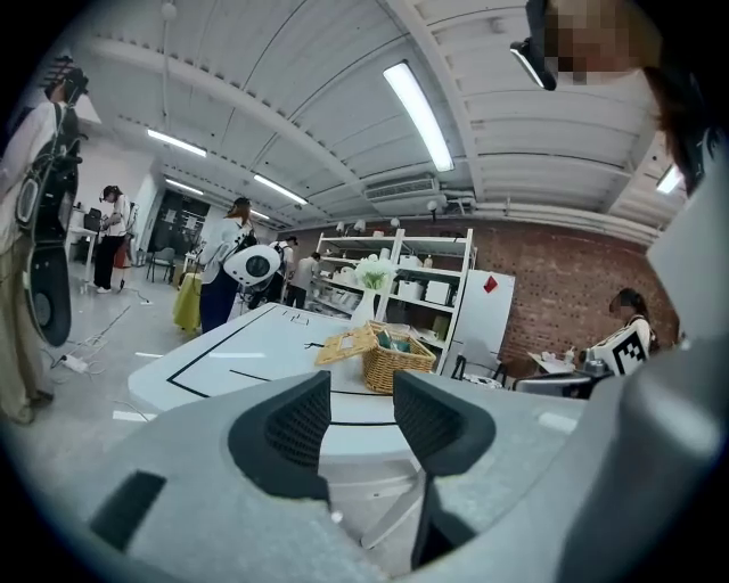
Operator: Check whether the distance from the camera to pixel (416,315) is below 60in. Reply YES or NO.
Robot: NO
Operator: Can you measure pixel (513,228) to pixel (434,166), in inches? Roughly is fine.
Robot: 60in
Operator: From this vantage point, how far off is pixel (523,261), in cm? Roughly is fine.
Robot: 195cm
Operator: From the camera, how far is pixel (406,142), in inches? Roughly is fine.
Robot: 72in
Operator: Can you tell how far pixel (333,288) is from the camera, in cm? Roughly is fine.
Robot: 309cm
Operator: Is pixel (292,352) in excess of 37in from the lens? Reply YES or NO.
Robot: NO
